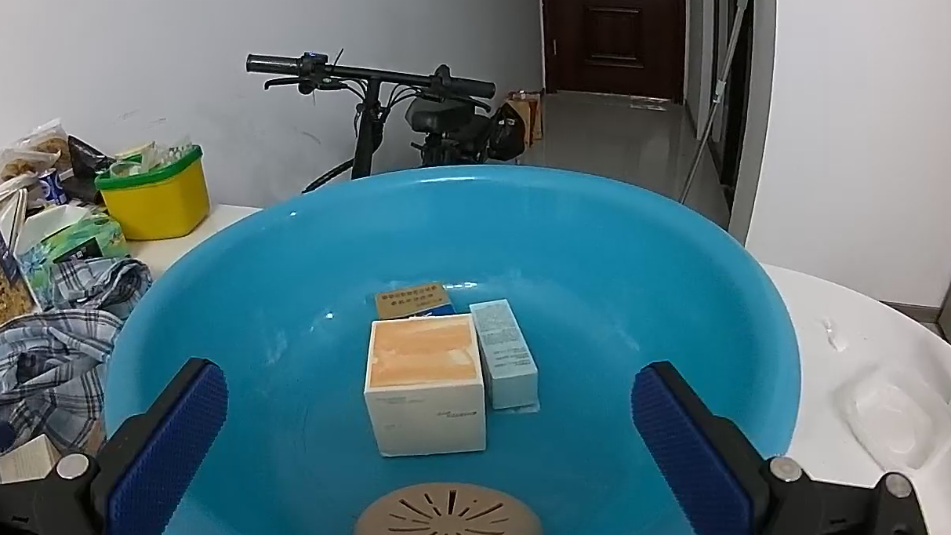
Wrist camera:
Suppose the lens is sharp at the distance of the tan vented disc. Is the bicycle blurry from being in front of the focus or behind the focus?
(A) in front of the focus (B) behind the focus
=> (B) behind the focus
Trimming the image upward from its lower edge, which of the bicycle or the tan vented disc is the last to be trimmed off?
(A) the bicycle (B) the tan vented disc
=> (A) the bicycle
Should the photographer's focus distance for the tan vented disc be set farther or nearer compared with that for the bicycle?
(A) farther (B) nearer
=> (B) nearer
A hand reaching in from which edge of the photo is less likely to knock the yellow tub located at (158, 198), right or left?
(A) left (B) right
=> (B) right
